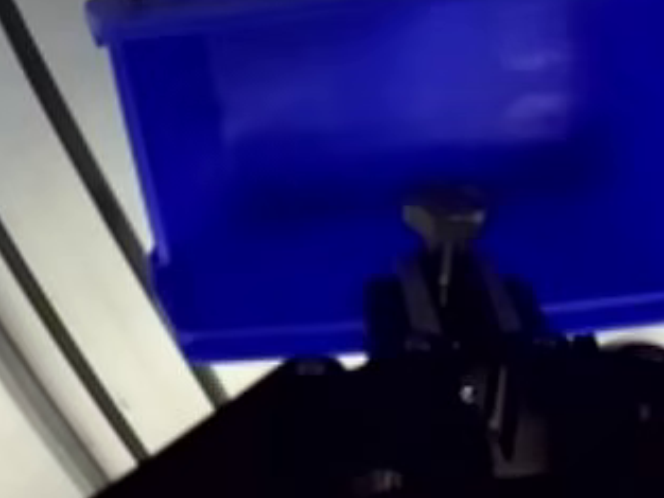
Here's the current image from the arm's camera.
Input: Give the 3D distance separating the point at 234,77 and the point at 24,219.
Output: 103 mm
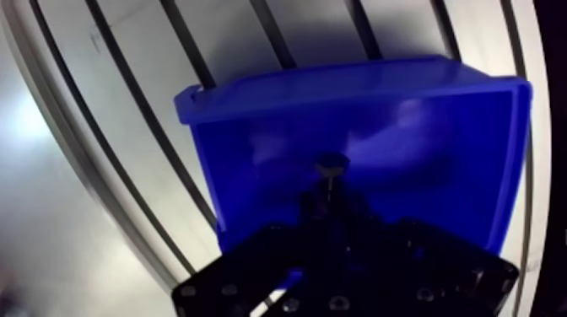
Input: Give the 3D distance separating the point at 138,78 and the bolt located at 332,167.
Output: 137 mm
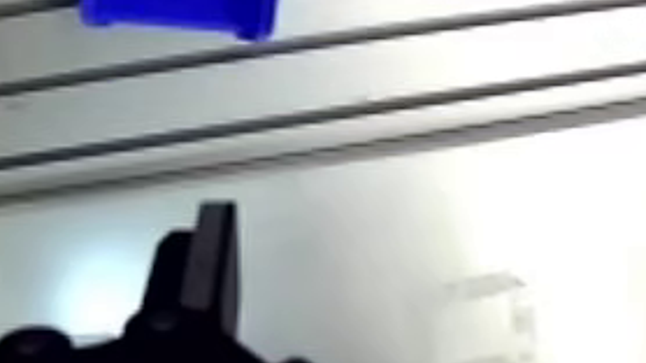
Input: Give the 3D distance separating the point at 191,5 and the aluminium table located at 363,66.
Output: 120 mm
